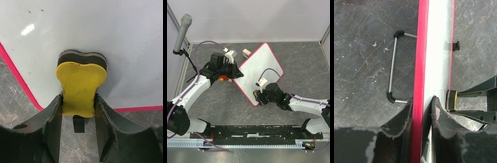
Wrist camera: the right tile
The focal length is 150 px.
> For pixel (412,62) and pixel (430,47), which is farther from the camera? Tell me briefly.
Between pixel (430,47) and pixel (412,62), the one that lies farther from the camera is pixel (412,62).
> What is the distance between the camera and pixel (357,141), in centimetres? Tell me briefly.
The distance from the camera to pixel (357,141) is 3.4cm.
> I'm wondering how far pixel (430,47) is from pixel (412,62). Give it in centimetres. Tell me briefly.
Measured in 3D, the distance from pixel (412,62) to pixel (430,47) is 23.3cm.
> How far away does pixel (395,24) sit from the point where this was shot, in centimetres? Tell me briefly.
Along the camera's viewing axis, pixel (395,24) is 32.6cm out.
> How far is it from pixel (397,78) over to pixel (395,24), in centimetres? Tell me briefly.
From pixel (397,78) to pixel (395,24) it is 11.8cm.
